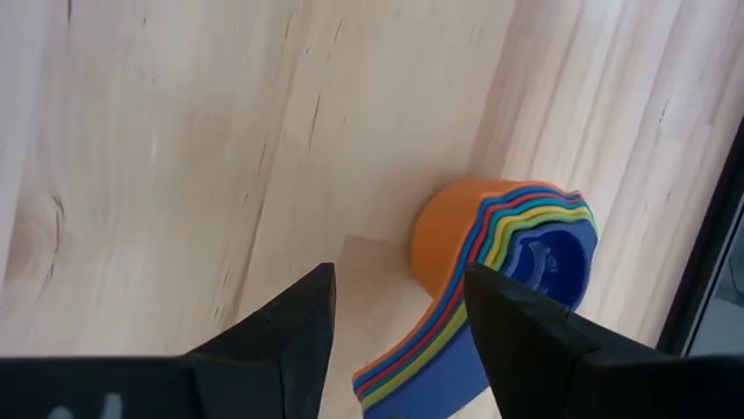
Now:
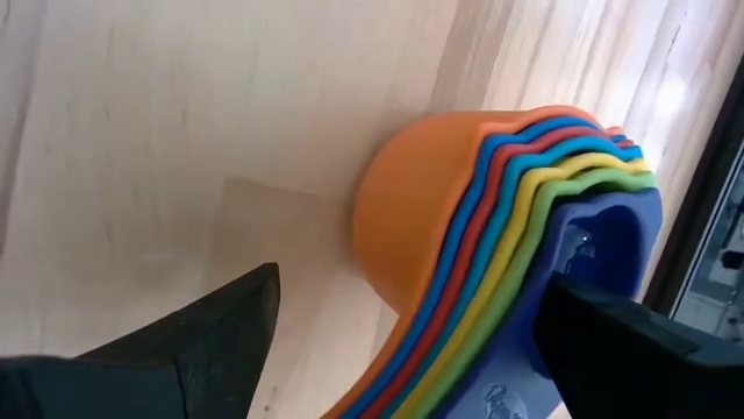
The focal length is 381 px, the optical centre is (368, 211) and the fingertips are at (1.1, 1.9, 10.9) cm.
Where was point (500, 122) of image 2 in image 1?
[492, 192]
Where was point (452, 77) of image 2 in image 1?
[482, 150]
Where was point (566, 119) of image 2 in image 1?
[534, 188]
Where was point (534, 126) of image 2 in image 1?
[512, 193]
